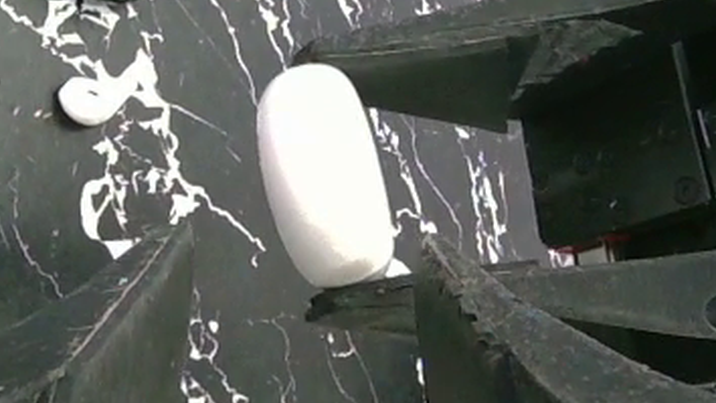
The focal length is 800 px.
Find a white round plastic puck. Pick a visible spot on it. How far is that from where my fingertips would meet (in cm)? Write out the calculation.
Where the fingertips would meet: pixel (299, 250), depth ~ 14.9 cm
White round plastic puck: pixel (326, 189), depth ~ 14.9 cm
Ahead = object depth - fingertip depth = 14.9 - 14.9 = 0.0 cm
Right of the fingertips ~ 0.5 cm
Down from the fingertips ~ -1.1 cm
Distance = sqrt(ahead**2 + right**2 + down**2) = sqrt(0.0**2 + 0.5**2 + (-1.1)**2) = 1.2 cm
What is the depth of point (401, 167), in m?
0.430
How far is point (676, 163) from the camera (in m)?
0.186
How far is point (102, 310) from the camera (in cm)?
10.2
